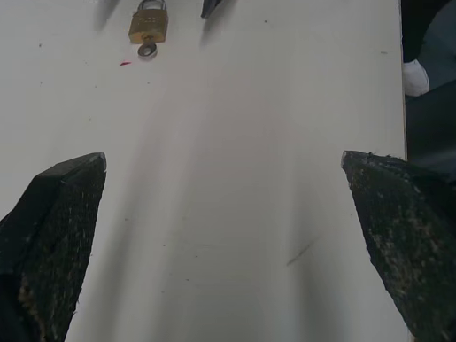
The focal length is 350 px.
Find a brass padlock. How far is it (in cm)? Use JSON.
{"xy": [149, 24], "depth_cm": 21.9}
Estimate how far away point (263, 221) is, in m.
0.15
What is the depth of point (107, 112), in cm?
19.5
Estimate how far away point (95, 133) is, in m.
0.19
